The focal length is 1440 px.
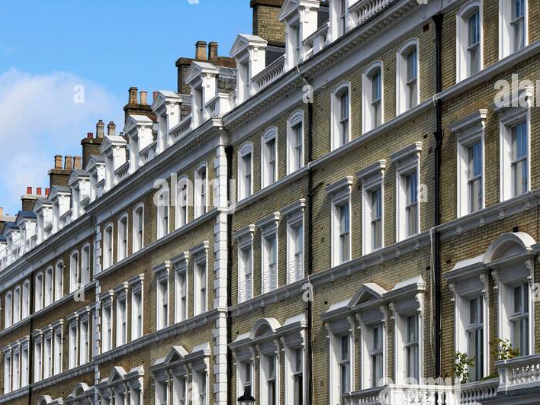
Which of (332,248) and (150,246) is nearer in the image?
(332,248)

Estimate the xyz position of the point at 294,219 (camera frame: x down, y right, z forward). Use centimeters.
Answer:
(52, 74, 4444)

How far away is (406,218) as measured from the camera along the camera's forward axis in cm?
3780

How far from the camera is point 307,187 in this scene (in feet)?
143

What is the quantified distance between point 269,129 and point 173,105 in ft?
34.1

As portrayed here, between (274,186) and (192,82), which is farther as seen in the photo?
(192,82)

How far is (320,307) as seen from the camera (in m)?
42.1

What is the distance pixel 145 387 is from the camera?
185 ft

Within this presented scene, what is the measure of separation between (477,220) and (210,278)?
701 inches

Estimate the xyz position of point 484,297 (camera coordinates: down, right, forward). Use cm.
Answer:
(219, 496, 3352)

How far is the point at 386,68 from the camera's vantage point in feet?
130

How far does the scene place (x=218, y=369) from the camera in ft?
159

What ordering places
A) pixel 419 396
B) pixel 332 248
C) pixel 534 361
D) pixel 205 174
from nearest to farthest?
pixel 534 361 → pixel 419 396 → pixel 332 248 → pixel 205 174

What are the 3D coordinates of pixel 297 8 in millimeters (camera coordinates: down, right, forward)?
(-6064, 866, 45230)

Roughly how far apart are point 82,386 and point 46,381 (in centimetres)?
711

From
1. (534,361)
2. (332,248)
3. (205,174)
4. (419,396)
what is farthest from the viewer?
(205,174)

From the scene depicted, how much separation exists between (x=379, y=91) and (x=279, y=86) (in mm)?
6225

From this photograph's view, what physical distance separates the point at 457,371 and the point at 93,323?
33146 mm

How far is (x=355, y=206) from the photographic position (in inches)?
1596

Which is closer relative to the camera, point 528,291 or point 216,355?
point 528,291

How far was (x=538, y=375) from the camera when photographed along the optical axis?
28.3 meters

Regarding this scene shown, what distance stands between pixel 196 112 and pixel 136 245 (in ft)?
26.8

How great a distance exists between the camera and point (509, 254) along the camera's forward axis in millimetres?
32623
